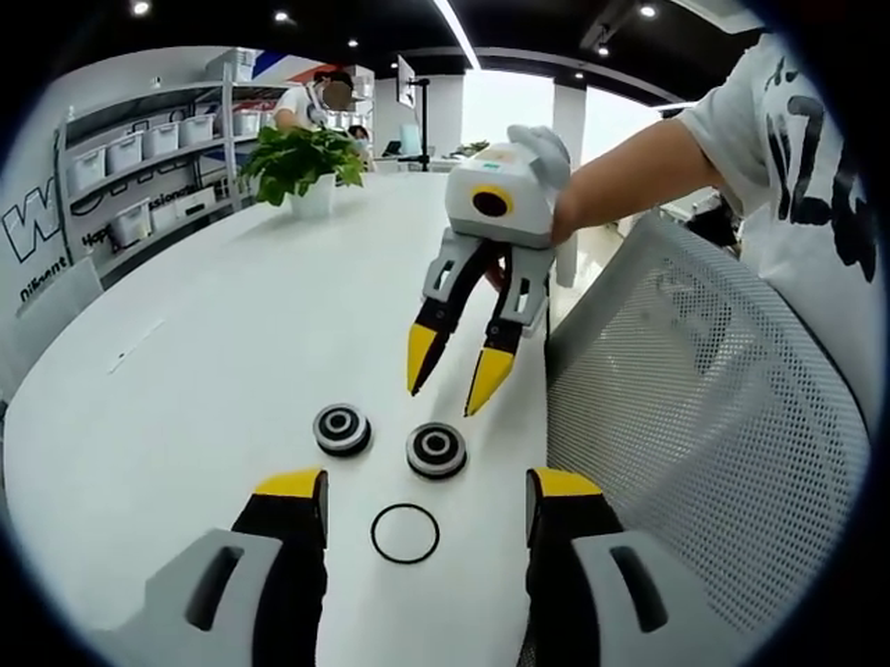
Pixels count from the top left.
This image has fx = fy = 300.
<question>Find the small round metal wheel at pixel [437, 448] in the camera frame (x right, y down, z forward) and report its coordinates in cm.</question>
<answer>(-0.2, 7.6, 19.4)</answer>
<question>position of the green plant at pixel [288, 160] wrt camera, x right, y down, z forward, units cm?</question>
<answer>(-39.2, -46.2, 58.8)</answer>
